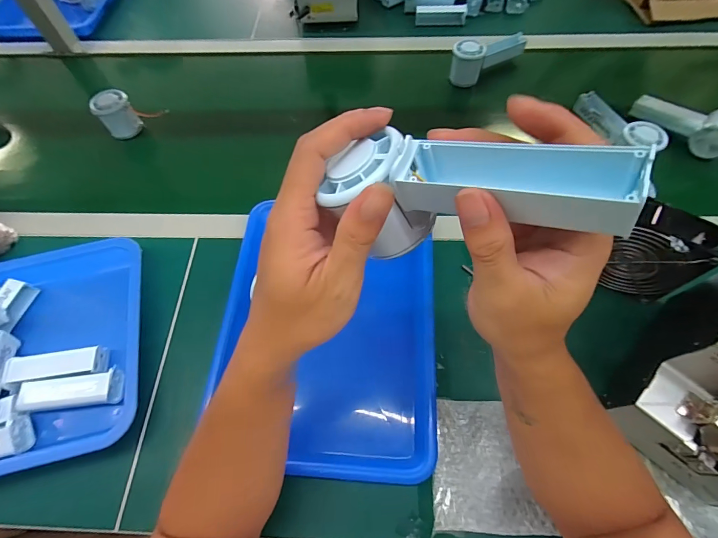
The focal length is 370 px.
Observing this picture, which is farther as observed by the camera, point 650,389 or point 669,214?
point 669,214

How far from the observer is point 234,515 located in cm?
29.1

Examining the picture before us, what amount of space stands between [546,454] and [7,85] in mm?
2094

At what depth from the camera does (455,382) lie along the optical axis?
427mm

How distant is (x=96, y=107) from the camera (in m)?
0.592

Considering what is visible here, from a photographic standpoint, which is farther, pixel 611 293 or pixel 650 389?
pixel 611 293

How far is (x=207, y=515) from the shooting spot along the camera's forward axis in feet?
0.919

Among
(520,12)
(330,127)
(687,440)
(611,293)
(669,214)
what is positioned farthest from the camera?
(520,12)

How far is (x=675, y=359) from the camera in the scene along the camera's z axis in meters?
0.333

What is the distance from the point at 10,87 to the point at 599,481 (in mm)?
2132

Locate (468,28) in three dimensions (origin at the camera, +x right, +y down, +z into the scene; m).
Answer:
(0.230, -0.506, 0.771)

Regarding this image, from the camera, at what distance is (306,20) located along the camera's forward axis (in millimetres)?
769

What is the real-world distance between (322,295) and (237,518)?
225 mm

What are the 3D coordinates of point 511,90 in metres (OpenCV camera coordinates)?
(0.317, -0.370, 0.761)

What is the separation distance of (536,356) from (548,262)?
5.8 cm

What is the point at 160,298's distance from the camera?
1.566ft

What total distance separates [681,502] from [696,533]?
2.5 cm

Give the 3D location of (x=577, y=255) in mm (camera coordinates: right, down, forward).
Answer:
(103, -6, 172)

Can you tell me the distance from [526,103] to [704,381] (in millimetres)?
334

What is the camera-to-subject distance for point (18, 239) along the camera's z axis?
53.8cm

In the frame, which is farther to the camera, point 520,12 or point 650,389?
point 520,12

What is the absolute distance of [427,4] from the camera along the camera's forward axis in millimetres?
767

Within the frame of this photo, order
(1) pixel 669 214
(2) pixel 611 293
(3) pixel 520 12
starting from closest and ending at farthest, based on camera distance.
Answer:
(1) pixel 669 214
(2) pixel 611 293
(3) pixel 520 12
